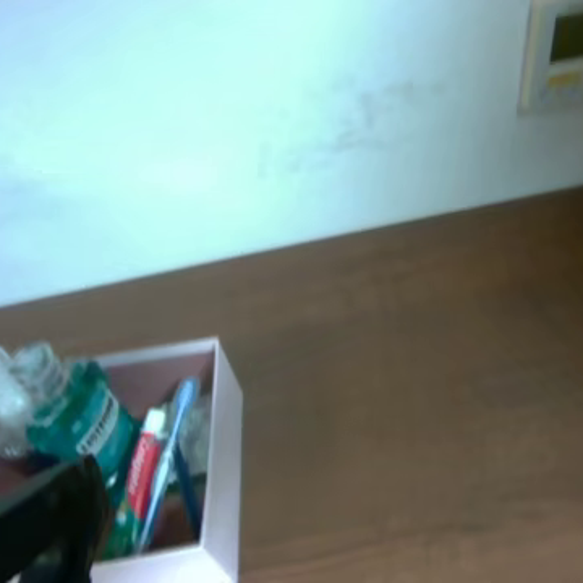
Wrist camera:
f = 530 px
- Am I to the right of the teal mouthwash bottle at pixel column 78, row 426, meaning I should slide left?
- Yes.
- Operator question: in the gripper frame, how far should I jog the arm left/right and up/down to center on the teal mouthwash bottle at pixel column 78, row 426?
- 22.2 cm left, then 20.0 cm down.
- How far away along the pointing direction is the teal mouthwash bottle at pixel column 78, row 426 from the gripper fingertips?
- 25.9 cm forward.
